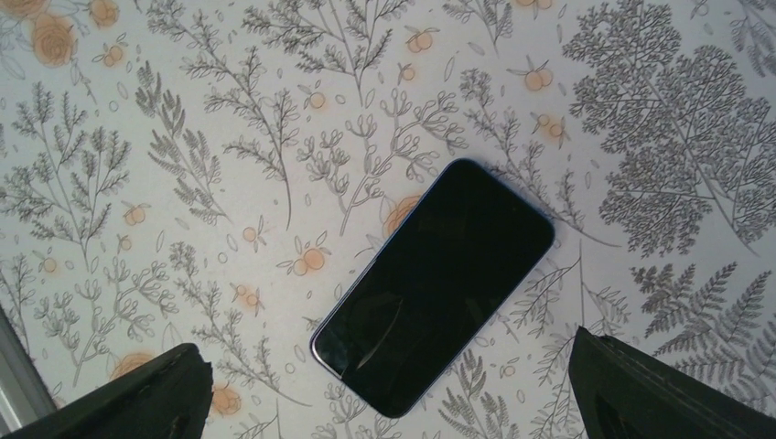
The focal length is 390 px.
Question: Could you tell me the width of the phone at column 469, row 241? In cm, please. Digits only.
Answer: 7.0

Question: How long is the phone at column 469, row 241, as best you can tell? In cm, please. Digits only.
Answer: 14.4

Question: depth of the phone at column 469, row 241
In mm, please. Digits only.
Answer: 216

